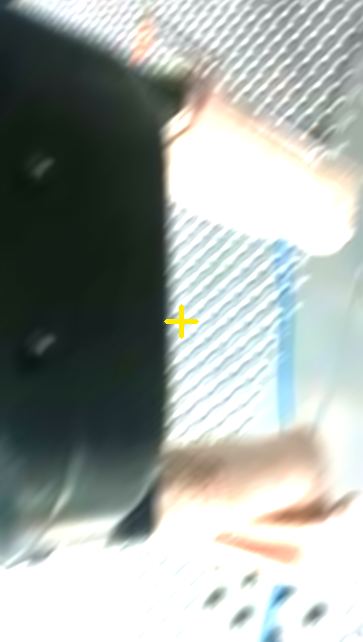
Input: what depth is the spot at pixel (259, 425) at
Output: 23.0 inches
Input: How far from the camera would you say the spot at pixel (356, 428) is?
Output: 20.3 inches
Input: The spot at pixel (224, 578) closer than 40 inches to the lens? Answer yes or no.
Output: yes
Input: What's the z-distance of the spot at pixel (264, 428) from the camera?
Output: 22.8 inches
